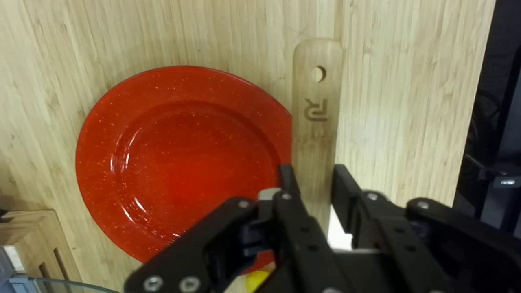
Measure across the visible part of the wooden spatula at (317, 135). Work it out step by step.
True size ≈ 2.3 cm
Endpoints: (292, 134), (336, 137)
Apparent size = √((336 - 292)² + (137 - 134)²) = 44 px
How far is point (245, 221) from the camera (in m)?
0.115
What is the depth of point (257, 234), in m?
0.119
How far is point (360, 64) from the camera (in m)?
0.283
